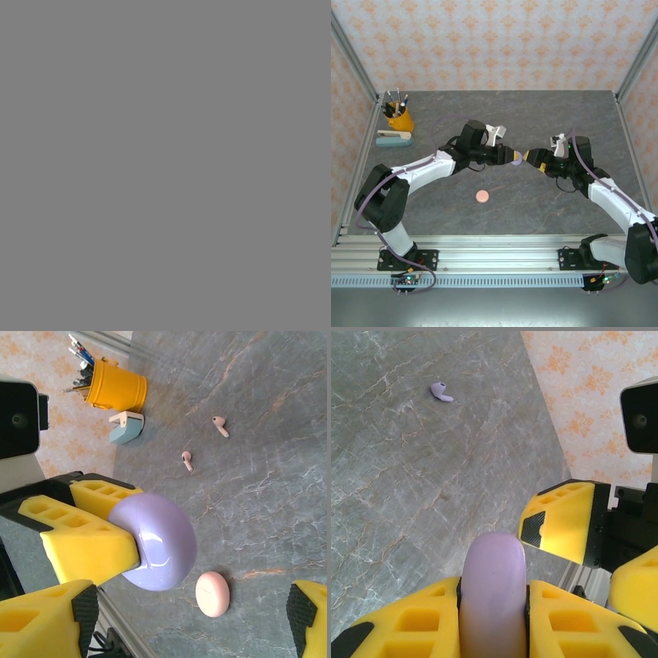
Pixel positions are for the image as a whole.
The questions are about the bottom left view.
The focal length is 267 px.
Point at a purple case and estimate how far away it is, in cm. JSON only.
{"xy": [155, 542], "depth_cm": 11.6}
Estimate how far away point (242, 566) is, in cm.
28.8
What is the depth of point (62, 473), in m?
0.73
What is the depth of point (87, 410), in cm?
75.8
